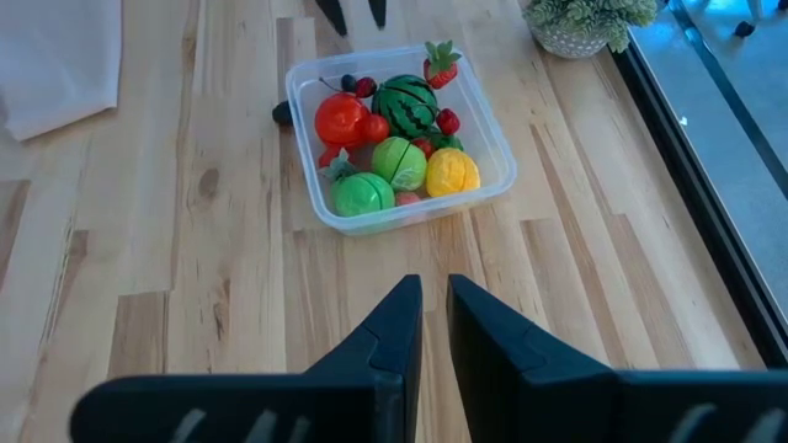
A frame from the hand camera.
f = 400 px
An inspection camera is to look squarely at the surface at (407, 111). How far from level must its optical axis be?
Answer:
About 57°
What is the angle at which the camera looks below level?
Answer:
About 63°
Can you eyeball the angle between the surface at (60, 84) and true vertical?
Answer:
About 86°
